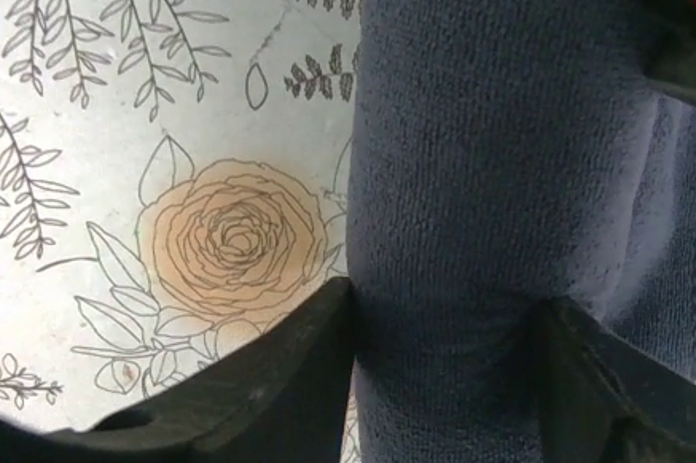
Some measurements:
How far from the tips of my gripper is the floral cloth located at column 59, row 8? (in inches)
About 3.6 inches from the floral cloth located at column 59, row 8.
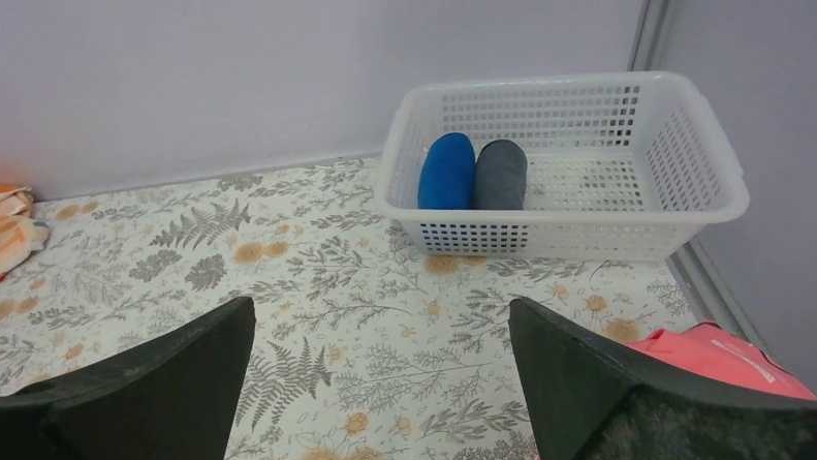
How far from the tips of my gripper is the floral cloth located at column 383, row 412? (in inches)
About 12.2 inches from the floral cloth located at column 383, row 412.
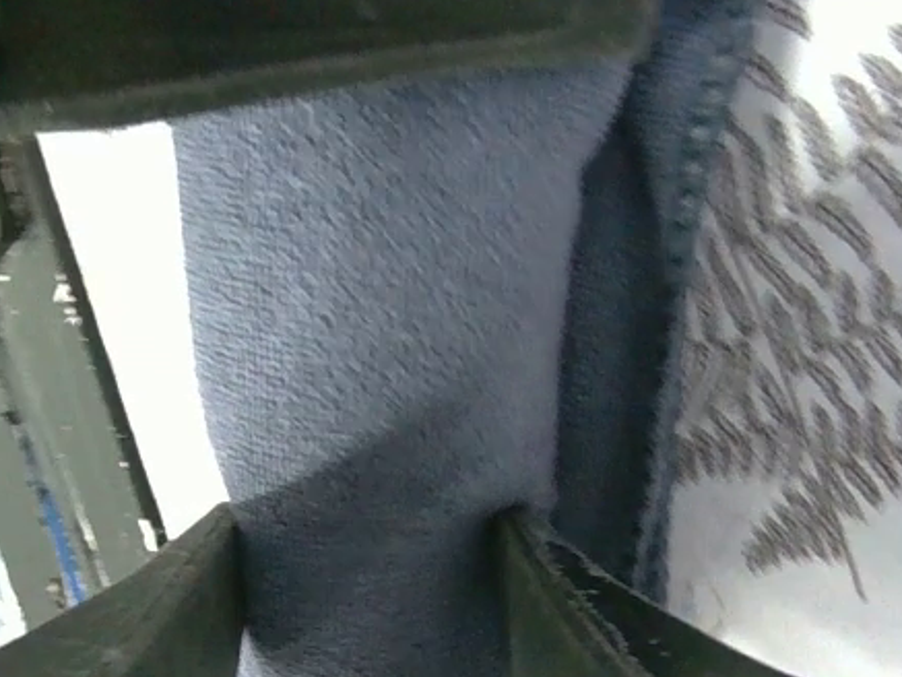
How far from the tips of my gripper is the grey towel located at column 438, row 226? (in inches)
About 2.2 inches from the grey towel located at column 438, row 226.
